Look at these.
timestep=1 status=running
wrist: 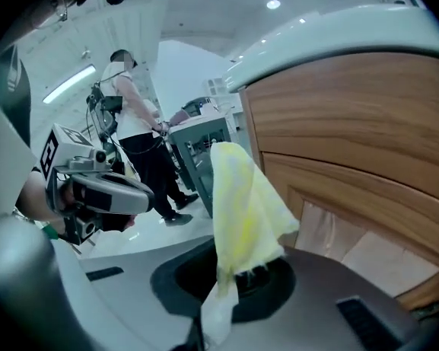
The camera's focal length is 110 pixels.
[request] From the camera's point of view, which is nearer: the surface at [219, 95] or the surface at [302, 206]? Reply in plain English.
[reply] the surface at [302, 206]
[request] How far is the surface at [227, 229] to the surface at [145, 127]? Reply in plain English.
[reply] Roughly 87.9 centimeters.
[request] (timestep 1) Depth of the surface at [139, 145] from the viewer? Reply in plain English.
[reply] The depth is 70.1 centimeters.
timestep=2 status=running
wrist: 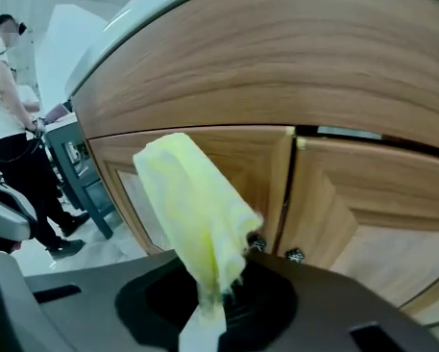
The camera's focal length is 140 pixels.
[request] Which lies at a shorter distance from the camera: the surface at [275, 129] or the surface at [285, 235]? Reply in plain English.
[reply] The surface at [275, 129] is closest.
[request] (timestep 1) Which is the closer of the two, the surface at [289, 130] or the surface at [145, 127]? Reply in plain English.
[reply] The surface at [289, 130] is closer to the camera.
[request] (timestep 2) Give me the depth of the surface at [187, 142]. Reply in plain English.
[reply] Its depth is about 9.4 centimeters.
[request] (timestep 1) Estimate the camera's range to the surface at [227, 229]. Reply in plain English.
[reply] Roughly 8.0 centimeters from the viewpoint.
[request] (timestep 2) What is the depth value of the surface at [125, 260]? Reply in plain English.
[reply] It's roughly 66.8 centimeters from the lens.
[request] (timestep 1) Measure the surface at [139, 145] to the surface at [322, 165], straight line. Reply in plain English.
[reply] It's about 91.4 centimeters.
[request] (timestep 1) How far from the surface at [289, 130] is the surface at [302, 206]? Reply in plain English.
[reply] It's about 8.2 centimeters.
